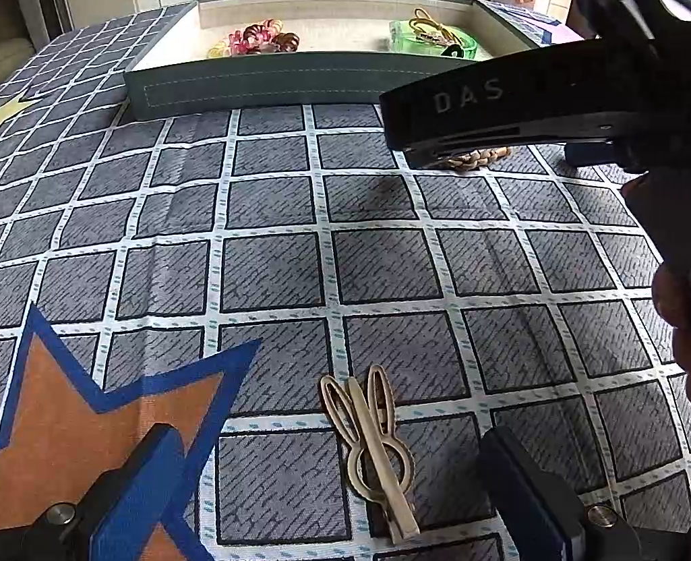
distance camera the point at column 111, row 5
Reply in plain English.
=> Somewhere near 88.6 cm.
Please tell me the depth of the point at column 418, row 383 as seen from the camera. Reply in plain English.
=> I'd say 13.0 cm.
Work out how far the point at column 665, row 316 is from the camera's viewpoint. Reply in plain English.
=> About 10.8 cm from the camera.
